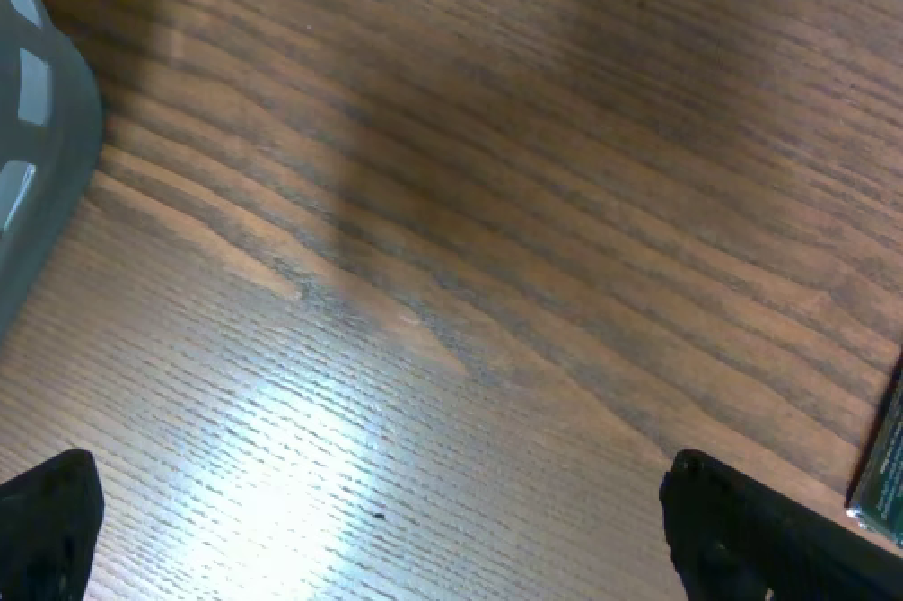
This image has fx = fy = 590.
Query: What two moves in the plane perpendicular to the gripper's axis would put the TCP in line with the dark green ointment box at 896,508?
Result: 155 mm right; 64 mm down.
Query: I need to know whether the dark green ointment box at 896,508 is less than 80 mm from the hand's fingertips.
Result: No.
